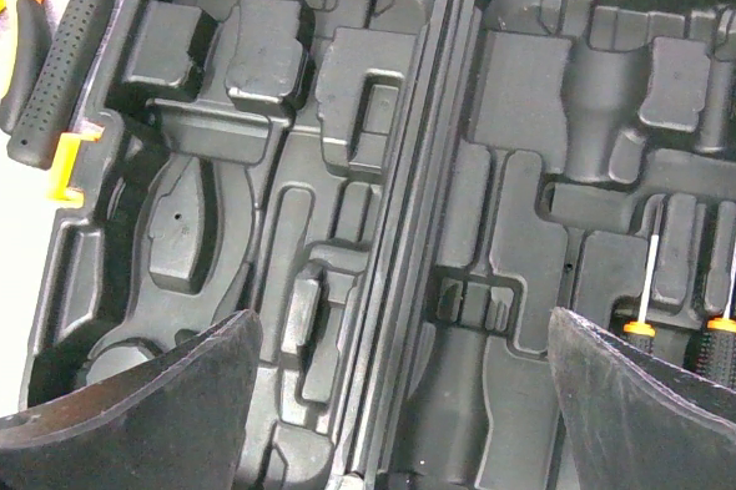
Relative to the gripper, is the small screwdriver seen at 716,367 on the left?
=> no
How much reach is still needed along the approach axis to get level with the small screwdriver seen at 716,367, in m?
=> Roughly 0.011m ahead of the tips.
